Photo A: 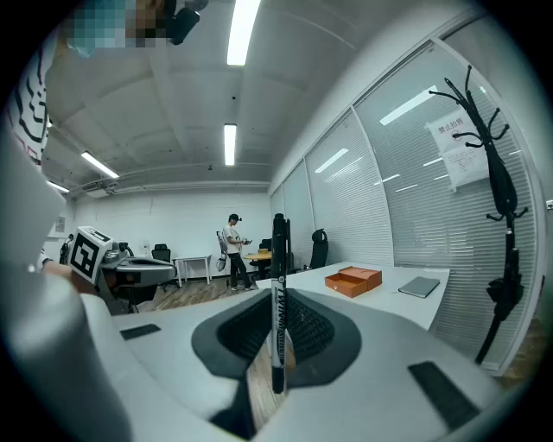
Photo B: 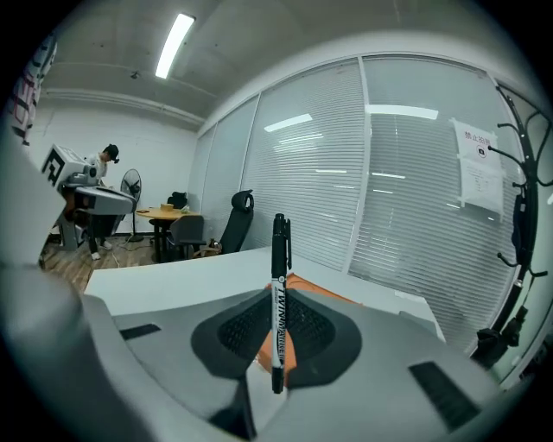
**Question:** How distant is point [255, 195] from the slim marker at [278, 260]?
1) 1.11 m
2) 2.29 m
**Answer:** 1

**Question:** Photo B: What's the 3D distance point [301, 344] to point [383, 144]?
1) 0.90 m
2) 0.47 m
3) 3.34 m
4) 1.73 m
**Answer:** 1

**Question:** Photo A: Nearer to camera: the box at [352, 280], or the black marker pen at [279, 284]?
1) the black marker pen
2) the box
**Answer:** 1

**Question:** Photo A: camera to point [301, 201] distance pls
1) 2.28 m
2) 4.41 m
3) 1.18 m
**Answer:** 1

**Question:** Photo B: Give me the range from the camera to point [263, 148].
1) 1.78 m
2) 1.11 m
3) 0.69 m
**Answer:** 2

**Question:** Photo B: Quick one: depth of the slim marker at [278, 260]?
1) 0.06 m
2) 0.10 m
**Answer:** 2

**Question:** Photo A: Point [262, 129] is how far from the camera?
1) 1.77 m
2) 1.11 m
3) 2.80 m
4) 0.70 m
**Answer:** 3

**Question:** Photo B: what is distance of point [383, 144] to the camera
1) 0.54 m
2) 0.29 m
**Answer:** 1

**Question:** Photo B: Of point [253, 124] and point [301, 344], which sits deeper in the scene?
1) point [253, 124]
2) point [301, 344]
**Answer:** 1

